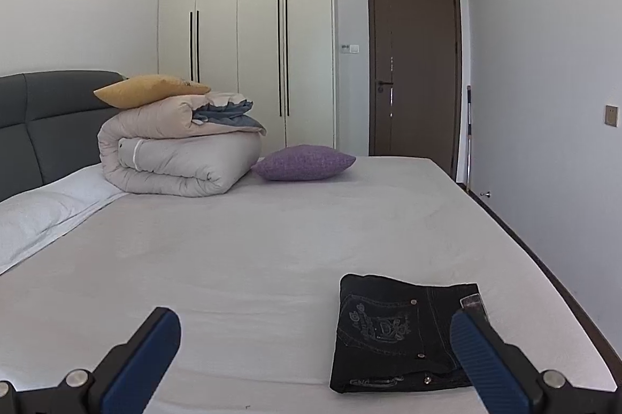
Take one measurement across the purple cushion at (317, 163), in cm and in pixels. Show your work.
Actual size: about 45.2 cm
Edges: (255, 163), (353, 163)
Size in pixels = 353 - 255 = 98 px
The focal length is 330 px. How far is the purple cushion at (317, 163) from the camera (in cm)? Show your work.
Depth = focal length * actual size / size in pixels = 330 * 45.2 / 98 = 152.2 cm
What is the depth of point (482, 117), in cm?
305.6
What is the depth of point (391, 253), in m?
0.830
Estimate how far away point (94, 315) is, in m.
0.583
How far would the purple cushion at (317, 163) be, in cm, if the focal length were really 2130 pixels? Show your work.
Depth = focal length * actual size / size in pixels = 2130 * 45.2 / 98 = 982.4 cm
